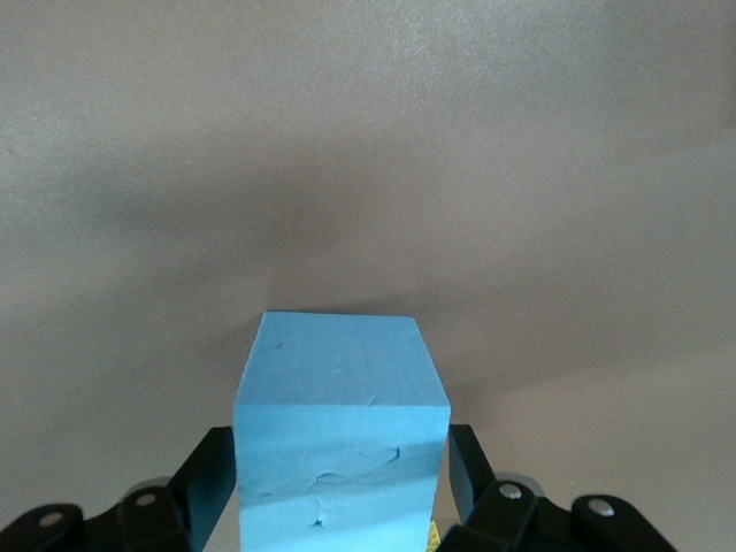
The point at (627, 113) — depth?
Roughly 158 mm.

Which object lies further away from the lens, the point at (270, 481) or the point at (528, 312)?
The point at (528, 312), by depth.

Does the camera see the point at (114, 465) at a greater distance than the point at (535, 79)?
yes

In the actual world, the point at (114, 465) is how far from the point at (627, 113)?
The distance is about 252 mm.

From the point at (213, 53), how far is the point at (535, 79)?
I get 108 mm.

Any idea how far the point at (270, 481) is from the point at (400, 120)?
Around 122 mm.

